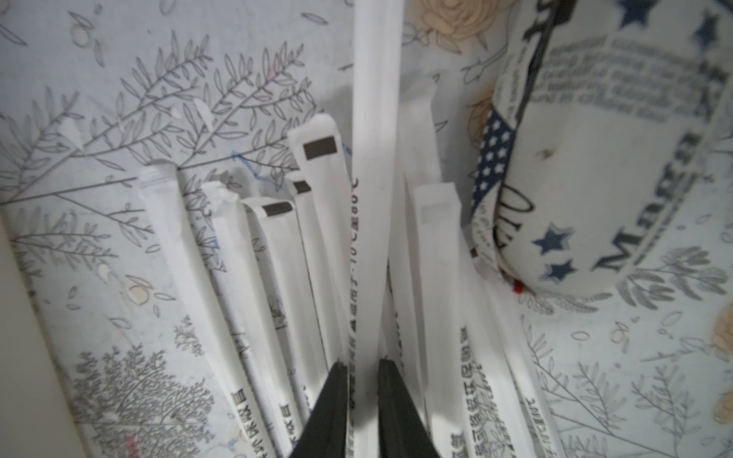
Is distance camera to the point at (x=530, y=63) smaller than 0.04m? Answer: no
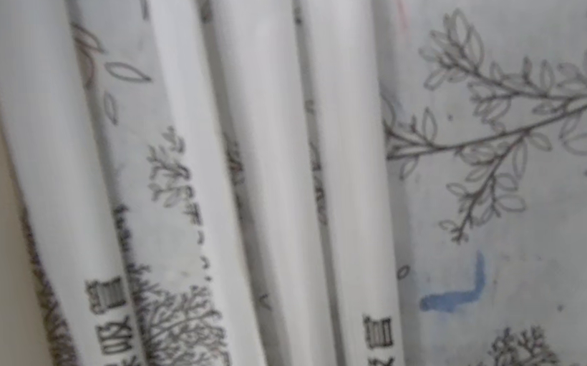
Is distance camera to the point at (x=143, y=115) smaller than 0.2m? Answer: yes
